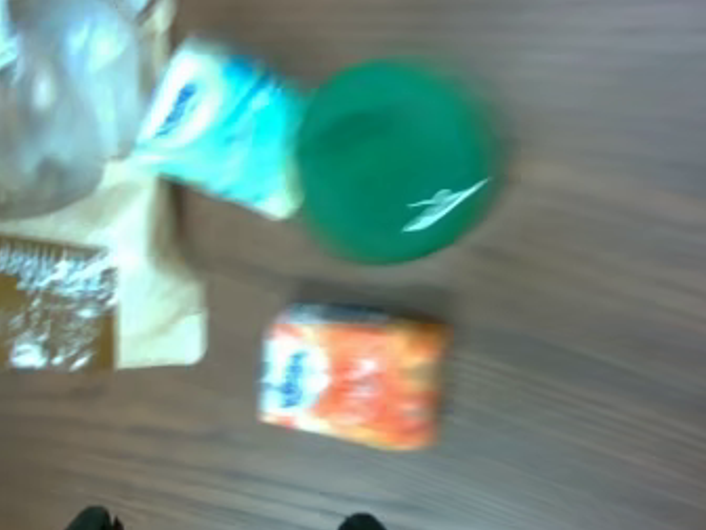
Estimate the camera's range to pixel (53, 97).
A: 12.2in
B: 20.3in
A: 12.2in
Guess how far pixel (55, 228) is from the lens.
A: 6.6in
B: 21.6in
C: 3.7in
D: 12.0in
D: 12.0in
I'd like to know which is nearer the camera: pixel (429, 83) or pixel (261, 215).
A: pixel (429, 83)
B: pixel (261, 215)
A: pixel (429, 83)
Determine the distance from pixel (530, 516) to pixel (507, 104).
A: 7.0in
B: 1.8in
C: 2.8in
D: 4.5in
A: 7.0in
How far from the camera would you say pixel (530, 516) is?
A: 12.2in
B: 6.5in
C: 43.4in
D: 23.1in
A: 12.2in
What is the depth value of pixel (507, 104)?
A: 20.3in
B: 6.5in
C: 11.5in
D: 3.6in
C: 11.5in
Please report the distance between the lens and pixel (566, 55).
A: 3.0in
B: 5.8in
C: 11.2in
C: 11.2in
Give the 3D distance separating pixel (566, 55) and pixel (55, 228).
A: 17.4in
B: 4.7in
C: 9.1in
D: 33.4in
C: 9.1in
